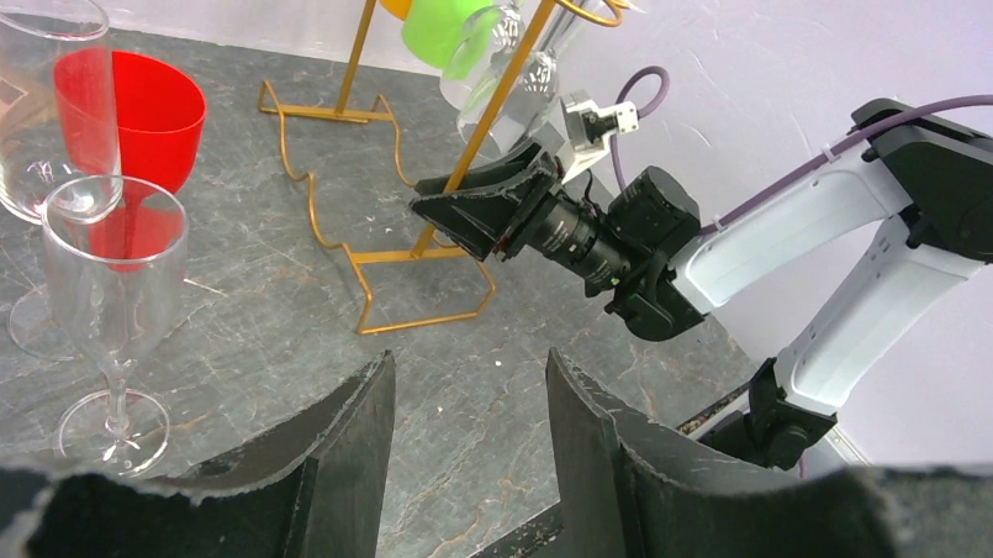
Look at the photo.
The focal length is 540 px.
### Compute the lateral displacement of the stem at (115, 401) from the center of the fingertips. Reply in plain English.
Roughly 0.230 m left.

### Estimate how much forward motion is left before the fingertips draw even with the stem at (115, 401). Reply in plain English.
The stem at (115, 401) is 0.085 m ahead.

